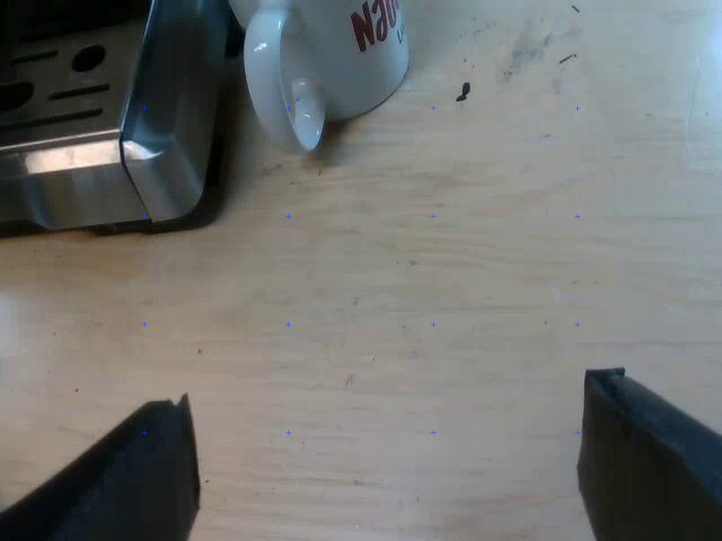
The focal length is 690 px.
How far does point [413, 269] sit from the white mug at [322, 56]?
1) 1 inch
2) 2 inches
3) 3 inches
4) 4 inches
4
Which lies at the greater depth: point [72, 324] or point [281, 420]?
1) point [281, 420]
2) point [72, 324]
2
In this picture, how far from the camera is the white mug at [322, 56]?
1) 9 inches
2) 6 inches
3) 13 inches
3
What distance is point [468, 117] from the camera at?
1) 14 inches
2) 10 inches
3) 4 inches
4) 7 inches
1
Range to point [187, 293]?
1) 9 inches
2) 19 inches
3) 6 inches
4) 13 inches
4
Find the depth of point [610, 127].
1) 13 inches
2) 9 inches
1
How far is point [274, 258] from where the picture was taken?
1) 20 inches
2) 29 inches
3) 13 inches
3
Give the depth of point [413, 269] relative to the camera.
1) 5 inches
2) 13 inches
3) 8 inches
2
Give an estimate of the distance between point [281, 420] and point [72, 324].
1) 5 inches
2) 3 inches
1
